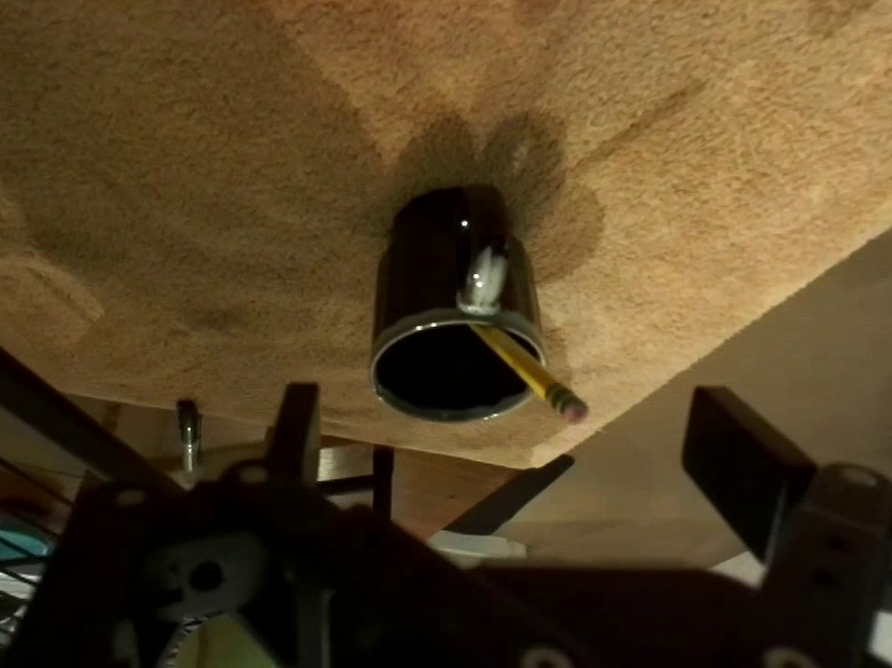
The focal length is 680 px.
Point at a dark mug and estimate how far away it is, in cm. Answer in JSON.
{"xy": [443, 377], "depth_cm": 31.1}
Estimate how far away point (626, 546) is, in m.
2.455
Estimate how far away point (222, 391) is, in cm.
44.8
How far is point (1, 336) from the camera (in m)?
0.406
